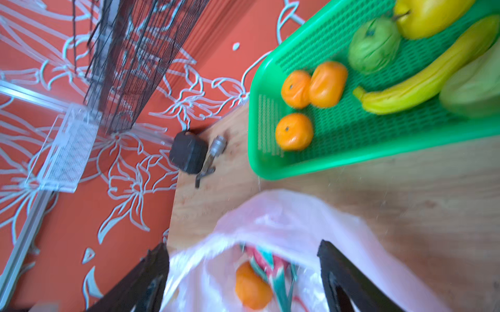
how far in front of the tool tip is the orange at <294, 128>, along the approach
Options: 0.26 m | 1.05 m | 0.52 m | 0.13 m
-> 0.26 m
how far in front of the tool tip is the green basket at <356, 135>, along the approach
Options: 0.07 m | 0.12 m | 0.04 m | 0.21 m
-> 0.21 m
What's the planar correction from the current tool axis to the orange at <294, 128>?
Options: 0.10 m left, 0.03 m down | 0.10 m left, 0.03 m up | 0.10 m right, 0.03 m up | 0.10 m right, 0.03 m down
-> 0.10 m right, 0.03 m down
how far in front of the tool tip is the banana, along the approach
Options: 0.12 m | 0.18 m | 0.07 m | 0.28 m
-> 0.18 m
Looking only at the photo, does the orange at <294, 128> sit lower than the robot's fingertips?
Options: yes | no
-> no
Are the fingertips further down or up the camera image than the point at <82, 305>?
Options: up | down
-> up
